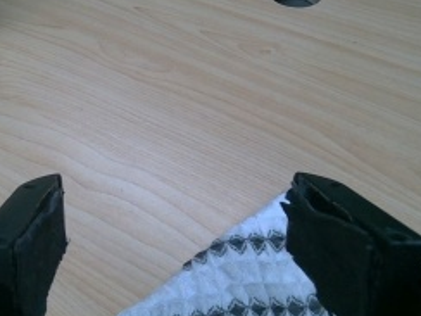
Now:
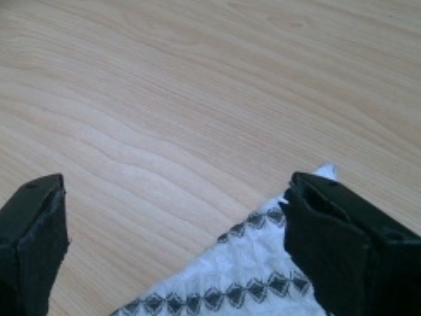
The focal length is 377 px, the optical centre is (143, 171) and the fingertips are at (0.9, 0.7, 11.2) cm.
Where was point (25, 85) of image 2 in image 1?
[2, 114]
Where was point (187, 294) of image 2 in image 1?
out of view
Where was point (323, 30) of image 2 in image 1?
[291, 56]
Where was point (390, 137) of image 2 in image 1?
[352, 161]
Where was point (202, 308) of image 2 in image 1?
out of view
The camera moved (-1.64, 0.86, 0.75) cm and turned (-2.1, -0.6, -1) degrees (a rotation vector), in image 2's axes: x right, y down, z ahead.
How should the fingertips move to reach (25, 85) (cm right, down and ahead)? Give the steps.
In image 1: (2, 114)
Lens distortion: small
Corrected for the turn = (2, 114) rotated by (2.1, 0.6, 1) degrees = (7, 98)
Parallax in x = 7 - 25 = -18 px
Pixels from centre = 7 - 143 = -136 px
Depth = (focal length × move right - pixels from centre × move ahead) / parallax = (377 × (-1.64) - (-136) × 0.75) / (-18) = (-618.28 - (-102)) / (-18) = -516.28 / (-18) = 28.7 cm
Right of the camera = (x - centre x) × depth / focal length = (25 - 143) × 28.7 / 377 = -9.0 cm
Down from the camera = (y - centre y) × depth / focal length = (85 - 171) × 28.7 / 377 = -6.5 cm
From the fingertips = (right, down, depth) - fingertips = (-9.0, -6.5, 28.7) - (0.9, 0.7, 11.2) = (-9.9, -7.2, 17.5) cm
Between the fingers? no
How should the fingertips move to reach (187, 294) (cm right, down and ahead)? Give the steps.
In image 1: out of view, so can't triangulate
Depth by eye ≈ 18.3 cm
Right of the camera = (x - centre x) × depth / focal length = (187 - 143) × 18.3 / 377 = 2.1 cm
Down from the camera = (y - centre y) × depth / focal length = (294 - 171) × 18.3 / 377 = 6.0 cm
From the fingertips = (right, down, depth) - fingertips = (2.1, 6.0, 18.3) - (0.9, 0.7, 11.2) = (1.2, 5.3, 7.1) cm
Between the fingers? no
